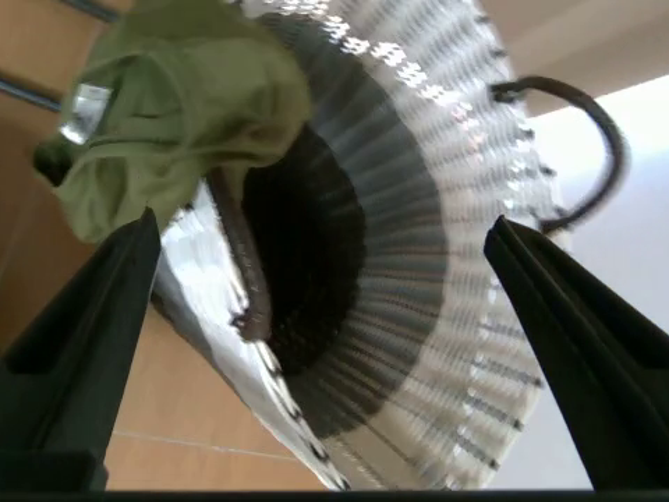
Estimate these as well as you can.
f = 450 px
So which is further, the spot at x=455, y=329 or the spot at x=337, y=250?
The spot at x=337, y=250.
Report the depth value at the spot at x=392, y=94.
20.1 inches.
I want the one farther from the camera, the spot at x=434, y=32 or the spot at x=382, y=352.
The spot at x=382, y=352.
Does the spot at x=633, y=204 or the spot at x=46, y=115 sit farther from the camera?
The spot at x=633, y=204.
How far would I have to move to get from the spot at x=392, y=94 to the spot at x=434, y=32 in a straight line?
3.7 inches.
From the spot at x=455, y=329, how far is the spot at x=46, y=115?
23.0 inches.
